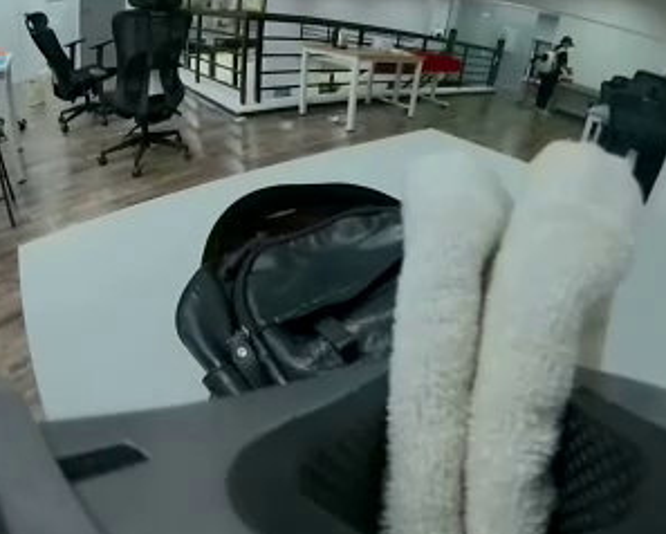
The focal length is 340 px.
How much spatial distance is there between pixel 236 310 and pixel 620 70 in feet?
20.516

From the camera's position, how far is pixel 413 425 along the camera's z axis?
0.249ft

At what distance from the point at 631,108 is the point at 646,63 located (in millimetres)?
4261

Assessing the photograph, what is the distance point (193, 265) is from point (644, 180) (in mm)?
2326

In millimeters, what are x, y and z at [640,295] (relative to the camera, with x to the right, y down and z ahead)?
(426, 64, 353)

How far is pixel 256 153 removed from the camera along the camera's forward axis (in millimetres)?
2637

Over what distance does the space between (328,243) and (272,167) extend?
35.5 centimetres

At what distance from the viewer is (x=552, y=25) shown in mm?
3641

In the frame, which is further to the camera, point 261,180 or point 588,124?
point 588,124

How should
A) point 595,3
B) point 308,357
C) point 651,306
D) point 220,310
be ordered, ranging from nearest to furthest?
1. point 308,357
2. point 220,310
3. point 651,306
4. point 595,3

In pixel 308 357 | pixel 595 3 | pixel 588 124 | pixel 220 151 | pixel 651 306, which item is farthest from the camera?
pixel 595 3

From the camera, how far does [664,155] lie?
123.7 centimetres

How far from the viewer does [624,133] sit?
4.542ft

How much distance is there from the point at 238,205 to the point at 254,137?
2.761 meters

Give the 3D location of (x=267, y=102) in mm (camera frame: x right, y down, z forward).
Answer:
(-784, -1687, 3514)

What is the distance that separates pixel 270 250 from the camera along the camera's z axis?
1.226 feet

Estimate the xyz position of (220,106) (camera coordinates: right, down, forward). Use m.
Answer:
(-1.291, -1.620, 3.560)

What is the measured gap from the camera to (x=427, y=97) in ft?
14.826

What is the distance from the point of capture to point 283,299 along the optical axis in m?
0.297

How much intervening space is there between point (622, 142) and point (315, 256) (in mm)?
2181

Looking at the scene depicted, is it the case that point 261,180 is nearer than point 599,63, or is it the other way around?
point 261,180

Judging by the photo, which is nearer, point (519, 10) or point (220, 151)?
point (220, 151)

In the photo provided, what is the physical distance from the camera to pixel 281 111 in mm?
3588
